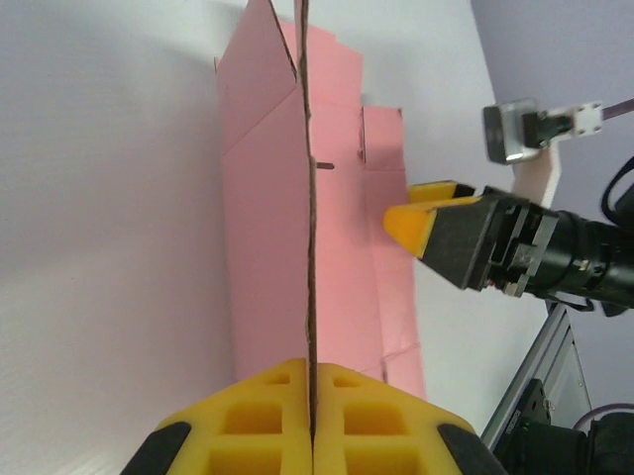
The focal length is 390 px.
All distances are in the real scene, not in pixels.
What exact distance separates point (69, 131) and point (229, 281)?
105mm

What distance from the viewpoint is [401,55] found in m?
0.40

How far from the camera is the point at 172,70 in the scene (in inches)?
8.42

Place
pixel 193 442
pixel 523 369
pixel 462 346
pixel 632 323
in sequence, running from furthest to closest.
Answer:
pixel 632 323 > pixel 523 369 > pixel 462 346 > pixel 193 442

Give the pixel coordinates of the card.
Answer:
(267, 198)

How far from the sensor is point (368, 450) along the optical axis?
59mm

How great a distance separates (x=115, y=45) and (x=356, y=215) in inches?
7.01

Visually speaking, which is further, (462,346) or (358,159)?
(462,346)

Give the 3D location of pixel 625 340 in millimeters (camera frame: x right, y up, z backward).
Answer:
(495, -164, -610)

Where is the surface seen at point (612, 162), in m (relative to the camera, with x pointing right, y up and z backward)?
(0.432, 0.108, -0.555)

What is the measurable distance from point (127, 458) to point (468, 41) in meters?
0.61

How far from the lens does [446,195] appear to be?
31.3 centimetres

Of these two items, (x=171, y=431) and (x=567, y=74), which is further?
(x=567, y=74)

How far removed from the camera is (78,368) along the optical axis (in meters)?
0.16

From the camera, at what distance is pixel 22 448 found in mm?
146

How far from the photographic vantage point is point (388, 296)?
0.30m

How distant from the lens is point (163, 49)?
0.21m

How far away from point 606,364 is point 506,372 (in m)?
0.30
